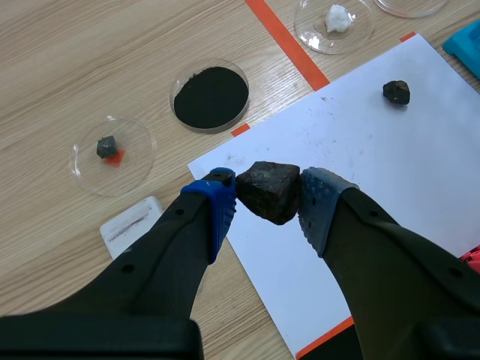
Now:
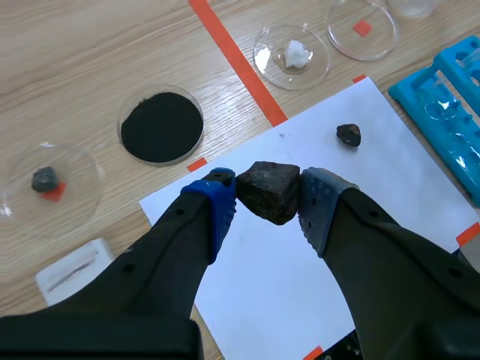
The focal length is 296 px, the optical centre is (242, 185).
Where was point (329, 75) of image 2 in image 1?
[374, 36]
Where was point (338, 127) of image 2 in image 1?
[384, 86]
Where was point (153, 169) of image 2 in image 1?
[200, 135]
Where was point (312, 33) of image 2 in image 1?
out of view
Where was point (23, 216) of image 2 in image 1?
[90, 179]
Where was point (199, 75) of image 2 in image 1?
[241, 48]
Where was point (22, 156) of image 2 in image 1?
[89, 129]
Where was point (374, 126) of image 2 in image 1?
[426, 83]
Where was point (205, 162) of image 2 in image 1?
[248, 127]
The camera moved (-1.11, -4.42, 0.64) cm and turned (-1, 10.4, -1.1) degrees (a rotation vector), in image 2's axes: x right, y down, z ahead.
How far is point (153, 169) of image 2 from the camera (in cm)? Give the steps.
Same point in image 1: (200, 135)
Lens distortion: small
Without the rotation = (200, 135) rotated by (1, -10.4, 1.1) degrees = (144, 126)
Shift in y = 126 - 169 = -43 px
Pixels from centre = 126 - 185 = -59 px
Depth = (focal length * move down - pixels from centre * move ahead) / shift = (296 * (-4.42) - (-59) * 0.64) / (-43) = (-1308.32 - (-37.76)) / (-43) = -1270.56 / (-43) = 29.5 cm
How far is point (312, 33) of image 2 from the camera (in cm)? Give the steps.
Same point in image 1: out of view, so can't triangulate
Depth by eye ~ 36.2 cm
